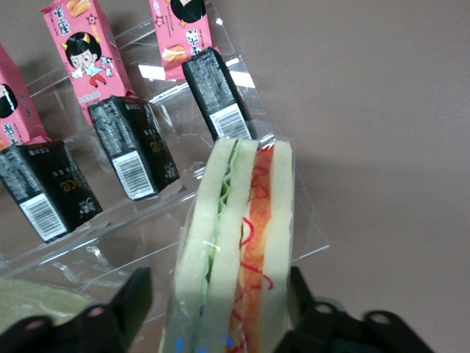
Query: Calculate the tool-frame translation, excluding approach, that aligns the gripper with the sandwich located at (239,243).
1) 1.0 cm right / 2.2 cm up 2) 1.0 cm right / 2.2 cm down
Result: 1
Query: In this picture, how far from the camera is the sandwich located at (239,243)?
1) 13.9 cm 2) 7.2 cm
Result: 1
